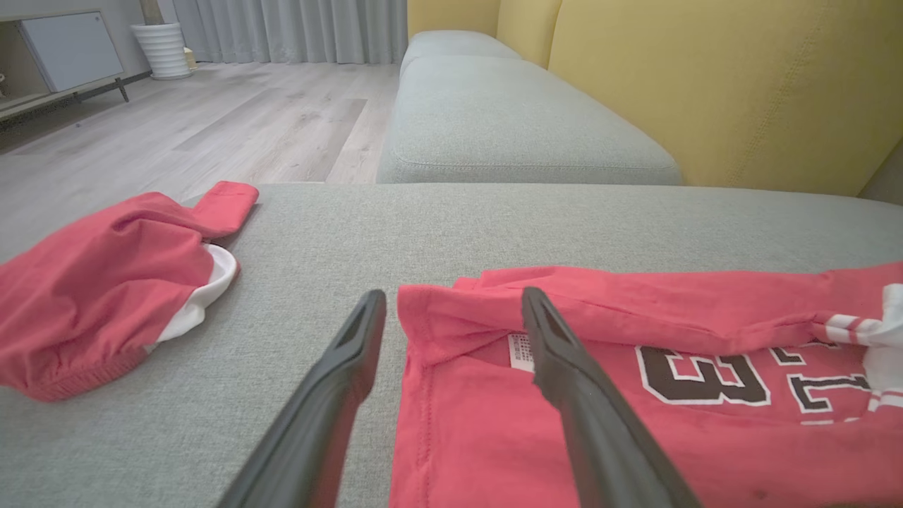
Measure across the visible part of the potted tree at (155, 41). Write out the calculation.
True size ≈ 30.8 cm
Endpoints: (141, 47), (180, 31)
Apparent size = √((180 − 141)² + (47 − 31)²) = 42 px
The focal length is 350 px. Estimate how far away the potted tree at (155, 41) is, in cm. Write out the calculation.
Depth = focal length × true size ÷ apparent size = 350 × 30.8 ÷ 42 = 256.7 cm
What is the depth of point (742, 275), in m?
0.242
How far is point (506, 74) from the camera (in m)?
1.032
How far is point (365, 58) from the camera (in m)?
3.271
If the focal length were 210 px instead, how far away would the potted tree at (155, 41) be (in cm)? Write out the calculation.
Depth = focal length × true size ÷ apparent size = 210 × 30.8 ÷ 42 = 154.0 cm
